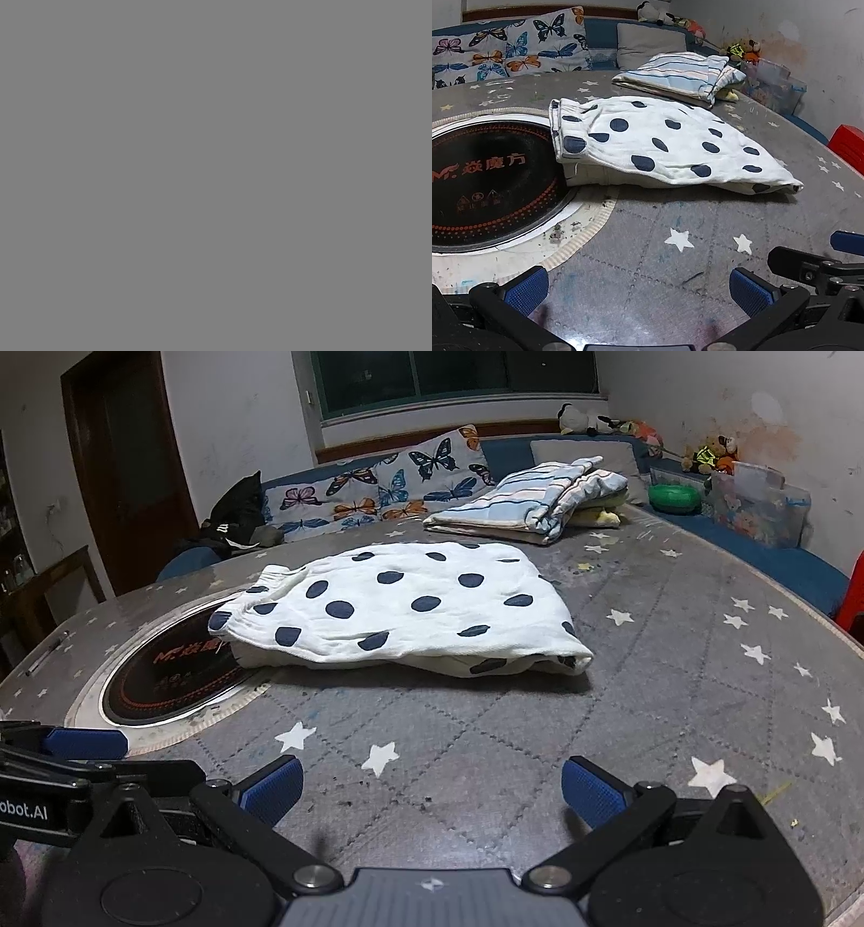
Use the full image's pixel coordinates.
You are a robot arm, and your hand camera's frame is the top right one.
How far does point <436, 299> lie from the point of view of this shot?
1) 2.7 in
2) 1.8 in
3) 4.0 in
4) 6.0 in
1)
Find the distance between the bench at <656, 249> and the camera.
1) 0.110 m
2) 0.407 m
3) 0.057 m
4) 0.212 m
4)
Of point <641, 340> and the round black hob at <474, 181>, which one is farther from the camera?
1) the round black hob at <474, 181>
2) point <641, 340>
1)
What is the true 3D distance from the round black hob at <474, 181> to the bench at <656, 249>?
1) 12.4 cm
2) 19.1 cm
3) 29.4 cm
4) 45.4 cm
2)
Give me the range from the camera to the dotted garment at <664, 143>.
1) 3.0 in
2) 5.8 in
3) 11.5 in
3)
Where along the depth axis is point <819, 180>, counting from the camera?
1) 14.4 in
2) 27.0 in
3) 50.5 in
1)
